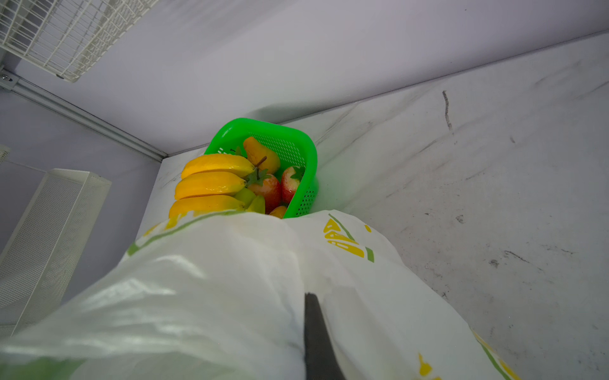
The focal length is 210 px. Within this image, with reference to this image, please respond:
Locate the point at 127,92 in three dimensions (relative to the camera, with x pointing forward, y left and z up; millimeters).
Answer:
(511, 415, 204)

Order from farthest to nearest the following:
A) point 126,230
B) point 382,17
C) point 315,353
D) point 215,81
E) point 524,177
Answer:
point 126,230 > point 215,81 > point 382,17 > point 524,177 > point 315,353

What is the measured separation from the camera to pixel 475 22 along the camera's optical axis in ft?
0.968

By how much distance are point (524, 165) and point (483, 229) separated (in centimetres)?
9.1

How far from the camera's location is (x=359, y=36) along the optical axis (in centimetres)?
33.0

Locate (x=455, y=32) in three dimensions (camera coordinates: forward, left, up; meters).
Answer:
(0.310, -0.226, 0.207)

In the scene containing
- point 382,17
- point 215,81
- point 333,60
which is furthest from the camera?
point 215,81

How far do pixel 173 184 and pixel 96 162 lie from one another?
0.216 metres

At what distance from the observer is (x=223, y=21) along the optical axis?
0.334m

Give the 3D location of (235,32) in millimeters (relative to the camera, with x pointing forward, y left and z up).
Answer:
(348, 106, 231)

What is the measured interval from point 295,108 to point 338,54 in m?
0.151

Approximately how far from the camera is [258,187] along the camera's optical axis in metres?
0.356

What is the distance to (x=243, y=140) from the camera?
43.8 cm

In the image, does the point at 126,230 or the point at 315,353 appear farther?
the point at 126,230

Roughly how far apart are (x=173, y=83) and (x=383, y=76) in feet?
1.429

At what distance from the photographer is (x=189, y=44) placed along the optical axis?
0.376m

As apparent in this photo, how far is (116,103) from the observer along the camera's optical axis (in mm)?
552

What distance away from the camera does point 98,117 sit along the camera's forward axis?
61.6cm

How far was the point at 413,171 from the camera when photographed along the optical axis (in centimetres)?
32.7

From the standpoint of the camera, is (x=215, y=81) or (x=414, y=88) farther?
(x=215, y=81)

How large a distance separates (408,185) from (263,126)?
255 mm

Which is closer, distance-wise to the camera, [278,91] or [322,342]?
[322,342]

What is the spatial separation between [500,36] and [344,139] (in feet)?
0.851
